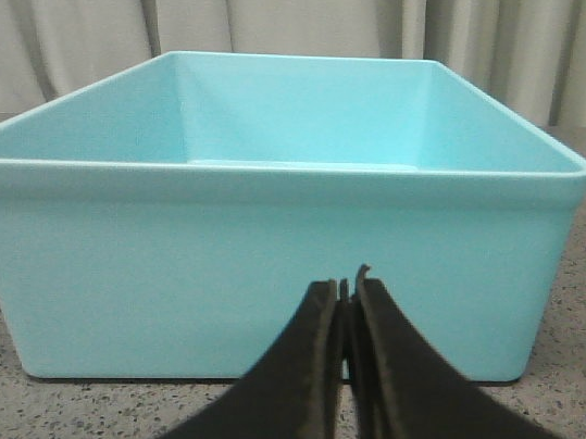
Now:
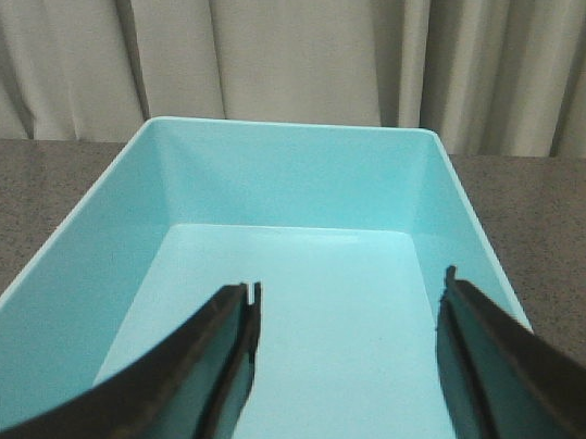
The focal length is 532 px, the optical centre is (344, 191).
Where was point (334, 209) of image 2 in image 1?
[343, 143]
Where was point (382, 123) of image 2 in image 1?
hidden
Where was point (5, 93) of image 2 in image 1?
[30, 67]
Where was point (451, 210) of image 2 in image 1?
[456, 105]
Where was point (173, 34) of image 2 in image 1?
[189, 4]
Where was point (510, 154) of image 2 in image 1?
hidden
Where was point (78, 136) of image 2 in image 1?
hidden
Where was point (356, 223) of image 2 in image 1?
[364, 158]
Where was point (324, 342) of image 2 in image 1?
hidden
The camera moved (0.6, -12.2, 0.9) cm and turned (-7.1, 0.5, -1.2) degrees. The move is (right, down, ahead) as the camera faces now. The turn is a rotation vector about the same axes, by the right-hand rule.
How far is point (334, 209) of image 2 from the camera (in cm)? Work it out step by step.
Match in image 1: (343, 143)
Lens distortion: small
With the camera's turn undone = (343, 143) rotated by (7.1, -0.5, 1.2) degrees = (340, 75)
Parallax in y = 75 − 209 = -134 px
Pixels from centre = 75 − 191 = -116 px
Depth = (focal length × move down − pixels from centre × move ahead) / parallax = (532 × (-12.2) − (-116) × 0.9) / (-134) = (-6490.4 − (-104.4)) / (-134) = -6386 / (-134) = 47.7 cm
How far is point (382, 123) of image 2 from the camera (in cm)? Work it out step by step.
Match in image 1: hidden, so can't triangulate
Estimated depth ≈ 66.5 cm
